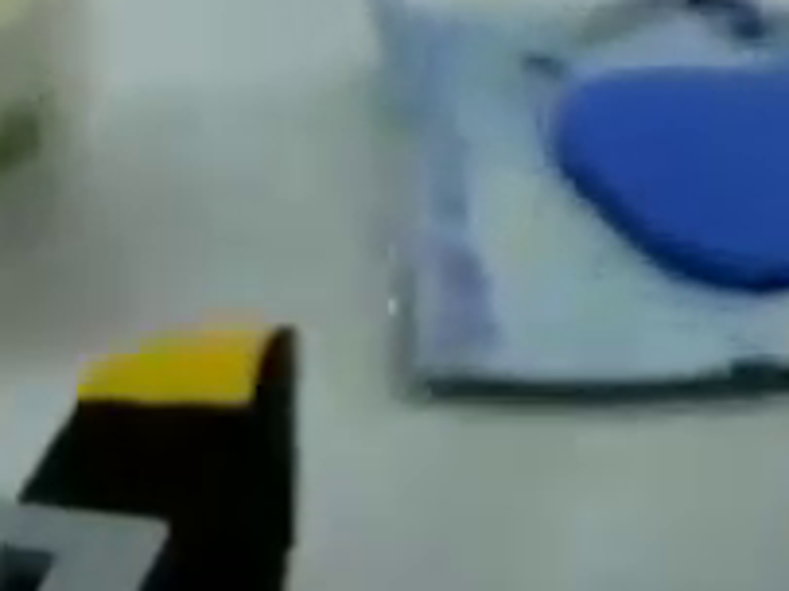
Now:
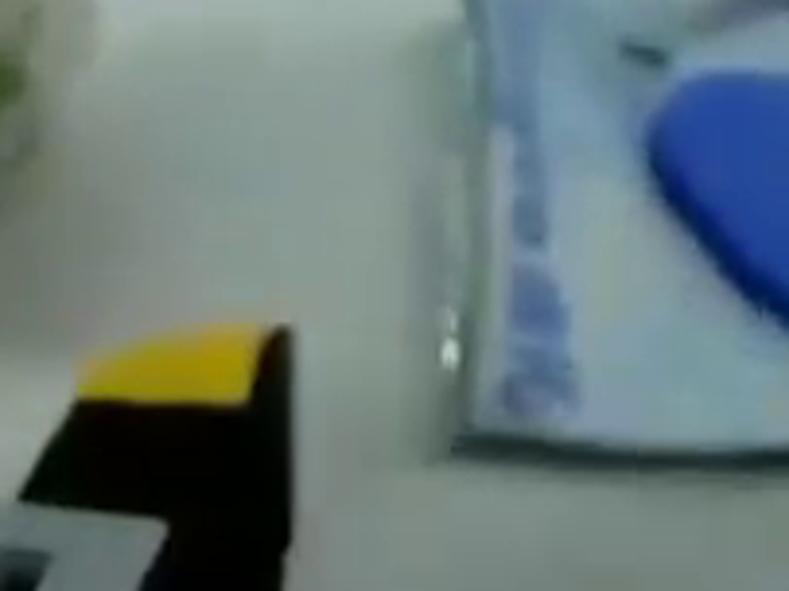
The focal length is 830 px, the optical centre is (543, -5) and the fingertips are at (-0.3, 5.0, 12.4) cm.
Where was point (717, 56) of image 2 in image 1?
[612, 59]
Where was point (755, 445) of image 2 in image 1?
[663, 375]
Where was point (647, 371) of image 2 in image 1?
[563, 320]
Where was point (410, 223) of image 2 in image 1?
[358, 220]
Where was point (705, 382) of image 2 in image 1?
[616, 327]
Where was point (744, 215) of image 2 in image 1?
[643, 191]
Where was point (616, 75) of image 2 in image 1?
[520, 86]
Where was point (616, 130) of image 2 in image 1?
[523, 130]
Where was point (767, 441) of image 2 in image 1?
[674, 372]
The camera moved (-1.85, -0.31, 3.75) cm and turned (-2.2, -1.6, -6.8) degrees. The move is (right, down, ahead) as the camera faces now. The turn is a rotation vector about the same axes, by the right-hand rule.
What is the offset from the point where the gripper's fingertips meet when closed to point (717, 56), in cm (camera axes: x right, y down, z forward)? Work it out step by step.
Match in image 1: (612, 59)
Lens distortion: small
Corrected for the turn = (612, 59) rotated by (2.2, 1.6, 6.8) degrees = (629, 36)
Shift in x = 629 - 717 = -88 px
Pixels from centre = 629 - 543 = 86 px
Depth = (focal length * move right - pixels from centre * move ahead) / shift = (830 * (-1.85) - 86 * 3.75) / (-88) = (-1535.5 - 322.5) / (-88) = -1858 / (-88) = 21.1 cm
Right of the camera = (x - centre x) * depth / focal length = (717 - 543) * 21.1 / 830 = 4.4 cm
Down from the camera = (y - centre y) * depth / focal length = (56 - (-5)) * 21.1 / 830 = 1.6 cm
Offset = (right, down, depth) - fingertips = (4.4, 1.6, 21.1) - (-0.3, 5.0, 12.4) = (4.7, -3.4, 8.7) cm
Between the fingers? no
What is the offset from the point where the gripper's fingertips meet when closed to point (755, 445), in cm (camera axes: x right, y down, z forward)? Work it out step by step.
Match in image 1: (663, 375)
Lens distortion: too large to triangulate
Depth by eye: about 14.0 cm
Right of the camera: about 4.1 cm
Down from the camera: about 8.7 cm
Offset = (right, down, depth) - fingertips = (4.1, 8.7, 14.0) - (-0.3, 5.0, 12.4) = (4.4, 3.7, 1.6) cm
Between the fingers? no
